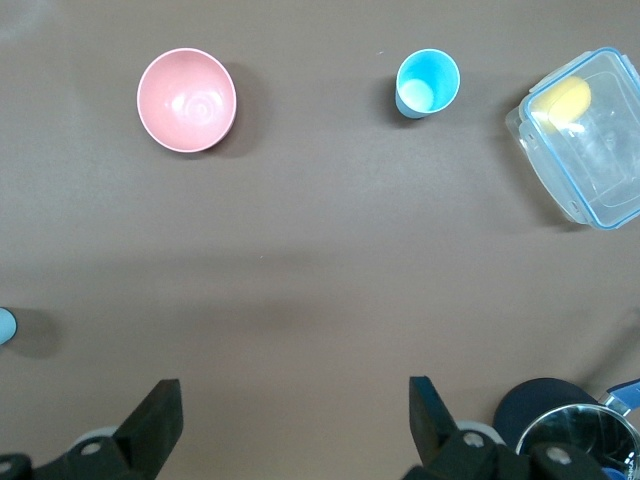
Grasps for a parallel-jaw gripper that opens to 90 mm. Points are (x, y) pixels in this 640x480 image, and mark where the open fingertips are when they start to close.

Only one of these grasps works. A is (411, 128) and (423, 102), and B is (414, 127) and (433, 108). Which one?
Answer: A

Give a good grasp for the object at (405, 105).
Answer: [[403, 120], [414, 102]]

